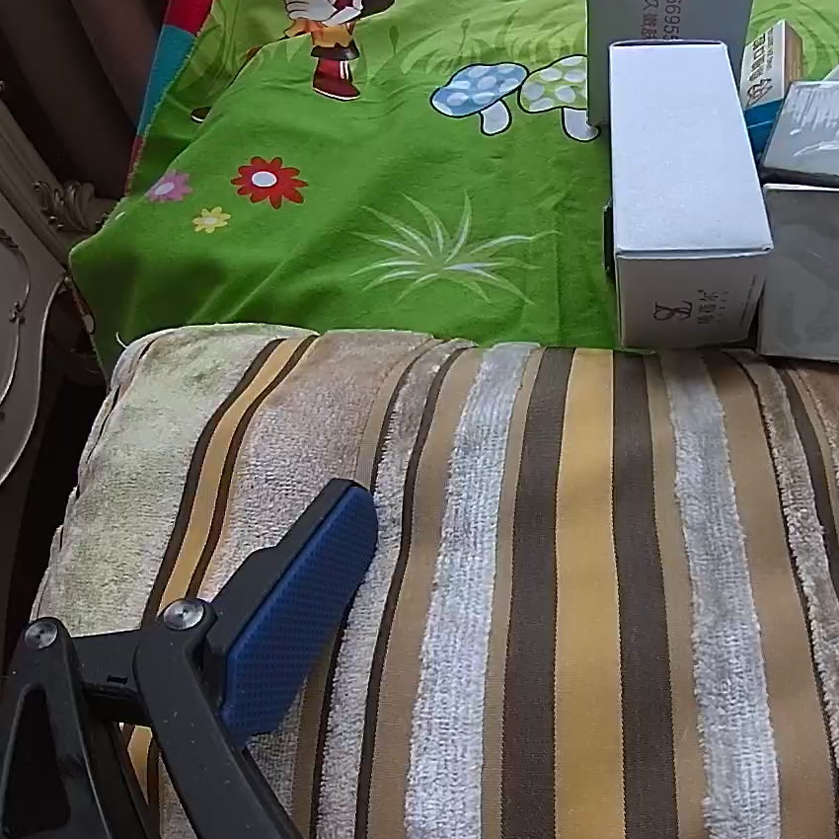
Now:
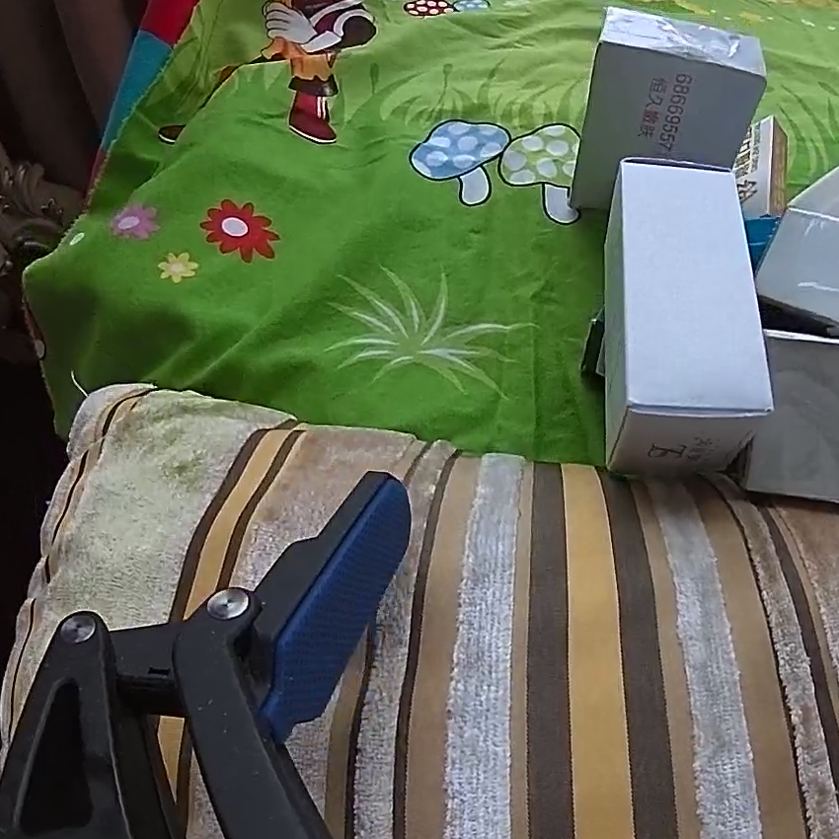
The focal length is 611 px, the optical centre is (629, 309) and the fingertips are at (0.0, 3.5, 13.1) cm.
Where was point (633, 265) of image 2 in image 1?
[621, 130]
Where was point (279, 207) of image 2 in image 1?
[306, 158]
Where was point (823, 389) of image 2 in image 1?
[833, 241]
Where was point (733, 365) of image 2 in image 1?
[729, 210]
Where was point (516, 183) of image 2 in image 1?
[536, 110]
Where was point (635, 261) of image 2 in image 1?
[623, 127]
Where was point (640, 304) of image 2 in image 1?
[628, 164]
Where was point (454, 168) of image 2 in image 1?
[474, 104]
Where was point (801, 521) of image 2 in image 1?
[822, 383]
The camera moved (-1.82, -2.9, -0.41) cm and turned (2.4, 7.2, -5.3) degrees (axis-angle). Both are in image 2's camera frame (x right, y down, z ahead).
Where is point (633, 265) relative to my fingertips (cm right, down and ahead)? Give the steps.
Same point in image 1: (621, 130)
Lens distortion: small
Without the rotation = (621, 130) rotated by (-2.4, -7.2, 5.3) degrees = (560, 153)
Parallax in y = 153 - 265 = -112 px
Pixels from centre = 153 - 309 = -156 px
Depth = (focal length * move down - pixels from centre * move ahead) / parallax = (611 * (-2.9) - (-156) * (-0.41)) / (-112) = (-1771.9 - 63.96) / (-112) = -1835.86 / (-112) = 16.4 cm
Right of the camera = (x - centre x) * depth / focal length = (633 - 629) * 16.4 / 611 = 0.1 cm
Down from the camera = (y - centre y) * depth / focal length = (265 - 309) * 16.4 / 611 = -1.2 cm
From the fingertips = (right, down, depth) - fingertips = (0.1, -1.2, 16.4) - (0.0, 3.5, 13.1) = (0.1, -4.7, 3.3) cm
Between the fingers? no
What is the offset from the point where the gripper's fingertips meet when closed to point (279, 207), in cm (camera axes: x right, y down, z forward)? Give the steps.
Same point in image 1: (306, 158)
Lens distortion: too large to triangulate
Depth ≈ 23.1 cm
Right of the camera ≈ -15.2 cm
Down from the camera ≈ -4.4 cm
From the fingertips = (right, down, depth) - fingertips = (-15.2, -4.4, 23.1) - (0.0, 3.5, 13.1) = (-15.2, -7.9, 10.0) cm
Between the fingers? no
